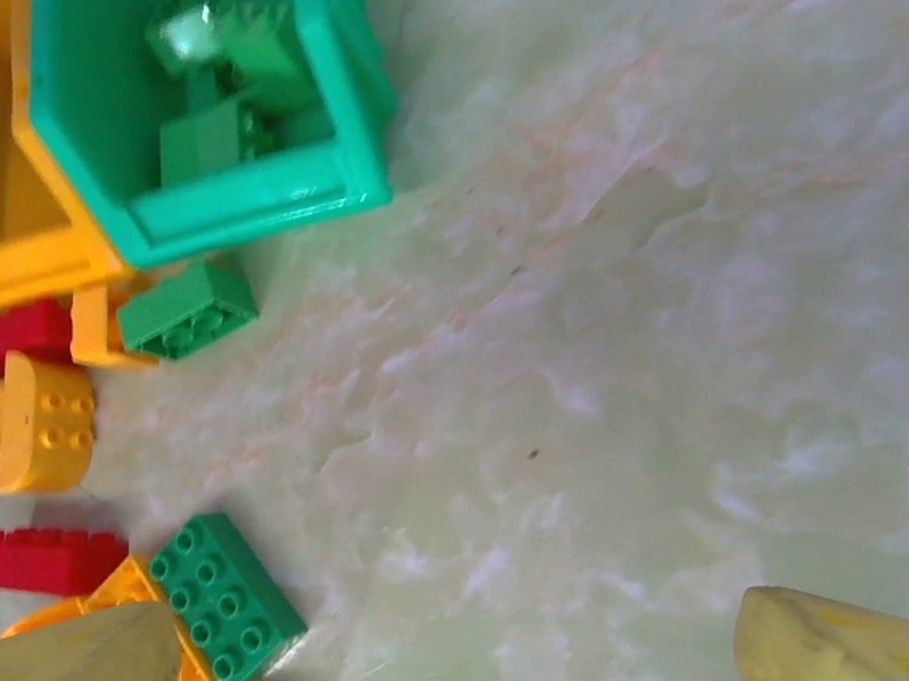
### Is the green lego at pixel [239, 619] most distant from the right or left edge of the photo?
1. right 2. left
1

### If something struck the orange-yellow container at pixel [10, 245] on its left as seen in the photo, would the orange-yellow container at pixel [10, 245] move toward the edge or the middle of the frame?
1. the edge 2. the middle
2

